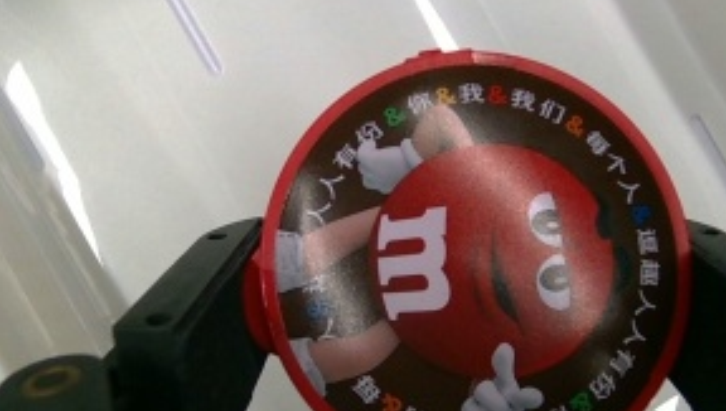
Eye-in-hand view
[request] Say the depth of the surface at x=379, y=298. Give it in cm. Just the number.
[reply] 8.0
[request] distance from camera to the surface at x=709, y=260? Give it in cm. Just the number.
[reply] 7.6
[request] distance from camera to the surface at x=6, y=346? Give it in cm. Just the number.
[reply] 12.4
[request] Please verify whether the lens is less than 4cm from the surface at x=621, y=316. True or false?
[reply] False.
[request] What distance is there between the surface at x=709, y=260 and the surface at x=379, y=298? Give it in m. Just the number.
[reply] 0.049
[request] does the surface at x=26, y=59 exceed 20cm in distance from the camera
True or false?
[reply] False.
